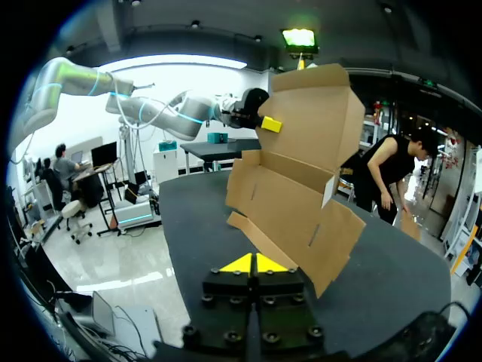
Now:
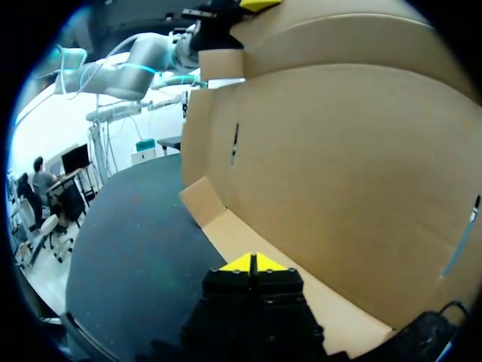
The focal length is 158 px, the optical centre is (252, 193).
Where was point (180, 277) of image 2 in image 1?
[234, 243]
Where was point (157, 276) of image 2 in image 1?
[225, 243]
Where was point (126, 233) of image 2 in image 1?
[202, 227]
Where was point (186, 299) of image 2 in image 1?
[237, 249]
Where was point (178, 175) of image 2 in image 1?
[218, 195]
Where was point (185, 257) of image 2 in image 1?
[235, 237]
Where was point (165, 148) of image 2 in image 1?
[187, 152]
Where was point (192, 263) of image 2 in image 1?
[237, 239]
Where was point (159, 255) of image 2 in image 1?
[223, 236]
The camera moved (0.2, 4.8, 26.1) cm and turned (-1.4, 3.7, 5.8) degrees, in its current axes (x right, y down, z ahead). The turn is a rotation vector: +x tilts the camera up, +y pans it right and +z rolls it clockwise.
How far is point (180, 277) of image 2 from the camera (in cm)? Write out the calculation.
In image 1: (234, 243)
Lens distortion: too large to triangulate
Depth by eye ≈ 10.3 cm
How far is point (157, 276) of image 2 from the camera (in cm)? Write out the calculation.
In image 1: (225, 243)
Lens distortion: too large to triangulate
Depth by eye ≈ 10.0 cm
